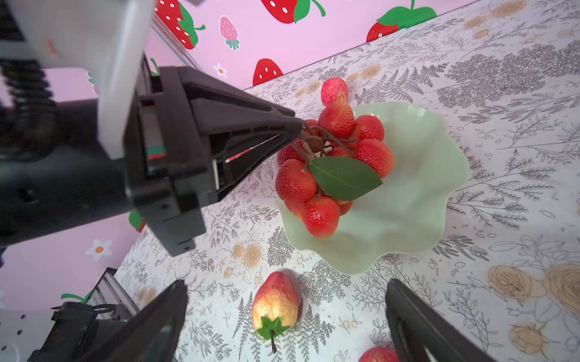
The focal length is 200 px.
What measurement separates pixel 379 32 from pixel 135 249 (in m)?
0.88

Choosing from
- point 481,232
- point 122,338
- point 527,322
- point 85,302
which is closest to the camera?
point 122,338

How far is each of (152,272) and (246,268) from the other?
1.023 feet

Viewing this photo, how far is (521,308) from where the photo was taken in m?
0.17

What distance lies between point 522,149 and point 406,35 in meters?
0.34

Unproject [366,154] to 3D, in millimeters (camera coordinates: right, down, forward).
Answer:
(74, -18, 187)

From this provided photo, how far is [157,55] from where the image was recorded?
75.1 centimetres

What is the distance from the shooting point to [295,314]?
9.69 inches

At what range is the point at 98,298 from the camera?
57.5 centimetres

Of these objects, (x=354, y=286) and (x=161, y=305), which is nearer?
(x=161, y=305)

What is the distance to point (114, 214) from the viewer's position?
97 mm

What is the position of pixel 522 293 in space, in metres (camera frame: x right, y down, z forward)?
(0.206, 0.097, 0.177)

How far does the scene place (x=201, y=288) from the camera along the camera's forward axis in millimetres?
386

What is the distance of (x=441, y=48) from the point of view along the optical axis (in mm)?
372

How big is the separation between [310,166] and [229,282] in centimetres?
28.6

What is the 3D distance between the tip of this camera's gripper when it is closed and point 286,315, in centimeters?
17.6

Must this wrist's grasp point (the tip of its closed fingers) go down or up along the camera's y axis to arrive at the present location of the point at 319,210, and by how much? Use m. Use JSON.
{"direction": "up", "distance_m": 0.022}

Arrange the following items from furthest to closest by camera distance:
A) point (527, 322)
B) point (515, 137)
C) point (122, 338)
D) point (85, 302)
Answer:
point (85, 302)
point (515, 137)
point (527, 322)
point (122, 338)

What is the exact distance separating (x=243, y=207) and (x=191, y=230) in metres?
0.34

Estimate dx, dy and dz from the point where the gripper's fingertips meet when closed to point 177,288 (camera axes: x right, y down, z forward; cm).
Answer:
(-4.6, -0.5, -0.7)

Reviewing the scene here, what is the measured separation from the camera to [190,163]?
84 mm

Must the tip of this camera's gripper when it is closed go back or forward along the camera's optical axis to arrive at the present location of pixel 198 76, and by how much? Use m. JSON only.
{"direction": "forward", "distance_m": 0.025}

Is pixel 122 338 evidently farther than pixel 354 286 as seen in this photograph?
No

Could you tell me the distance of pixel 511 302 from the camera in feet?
0.58

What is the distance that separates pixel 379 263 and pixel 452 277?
0.228 feet

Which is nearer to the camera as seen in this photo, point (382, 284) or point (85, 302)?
point (382, 284)

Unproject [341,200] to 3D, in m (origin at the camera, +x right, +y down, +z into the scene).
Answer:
(0.047, 0.020, 0.176)
